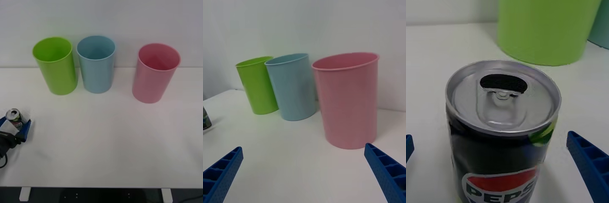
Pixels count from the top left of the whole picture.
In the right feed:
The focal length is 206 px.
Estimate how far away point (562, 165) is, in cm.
17.3
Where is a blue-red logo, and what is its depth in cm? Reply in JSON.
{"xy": [501, 182], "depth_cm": 9.3}
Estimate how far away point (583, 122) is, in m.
0.216
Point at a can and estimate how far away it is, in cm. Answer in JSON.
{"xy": [498, 163], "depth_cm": 8.5}
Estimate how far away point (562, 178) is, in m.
0.164
